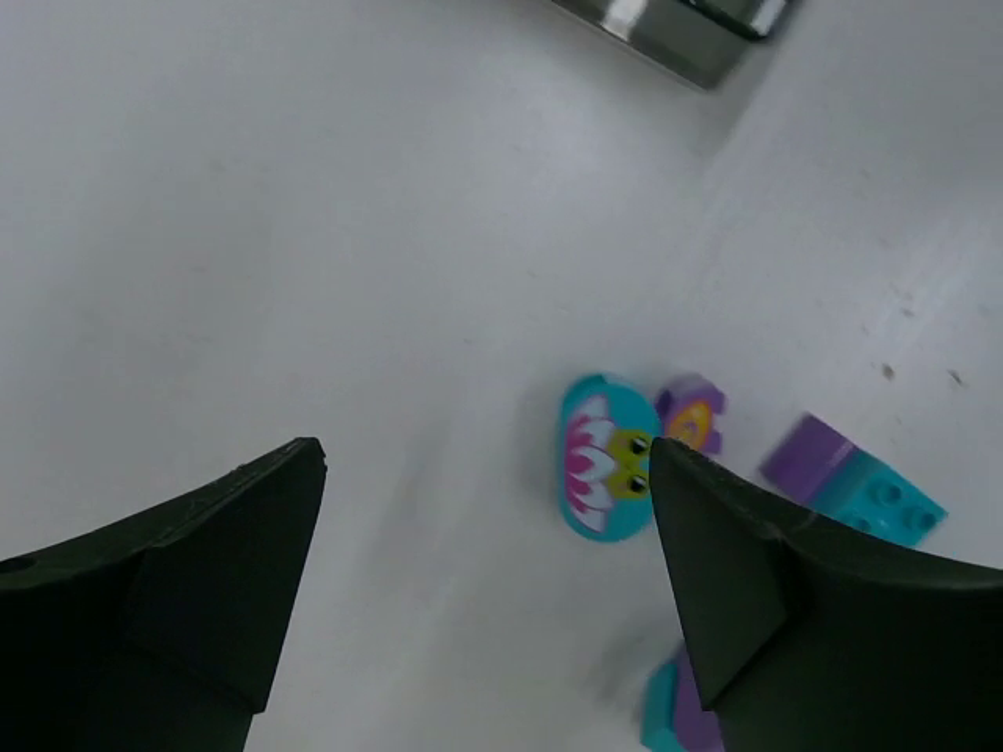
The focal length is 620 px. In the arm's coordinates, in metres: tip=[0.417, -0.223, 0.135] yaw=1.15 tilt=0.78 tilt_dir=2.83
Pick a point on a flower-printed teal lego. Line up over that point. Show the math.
Flower-printed teal lego: pixel (604, 455)
Spot straight below the gripper: (523, 391)
Offset right in the image ≈ 0.033 m
Offset up in the image ≈ -0.020 m
Image right, in the arm's axes = (cos(yaw), sin(yaw)) = (cos(1.15), sin(1.15)) = (0.408, 0.913)
Image up, in the arm's axes = (-sin(yaw), cos(yaw)) = (-0.913, 0.408)
Move = offset right * image right + offset up * image up = 0.033 * (0.408, 0.913) + (-0.020) * (-0.913, 0.408) = (0.032, 0.022) m
Target = tip + move = (0.417, -0.223) + (0.032, 0.022) = (0.449, -0.201) m
Length of the move = sqrt(0.032^2 + 0.022^2) = 0.039 m
Lined up already (within 0.02 m)? 0.039 >= 0.02, so no
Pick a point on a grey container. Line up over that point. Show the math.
Grey container: pixel (674, 32)
Spot straight below the gripper: (523, 391)
Offset right in the image ≈ 0.055 m
Offset up in the image ≈ 0.127 m
Image right, in the arm's axes = (cos(yaw), sin(yaw)) = (cos(1.15), sin(1.15)) = (0.408, 0.913)
Image up, in the arm's axes = (-sin(yaw), cos(yaw)) = (-0.913, 0.408)
Move = offset right * image right + offset up * image up = 0.055 * (0.408, 0.913) + 0.127 * (-0.913, 0.408) = (-0.094, 0.102) m
Target = tip + move = (0.417, -0.223) + (-0.094, 0.102) = (0.323, -0.121) m
Length of the move = sqrt((-0.094)^2 + 0.102^2) = 0.139 m
Lined up already (within 0.02 m)? 0.139 >= 0.02, so no
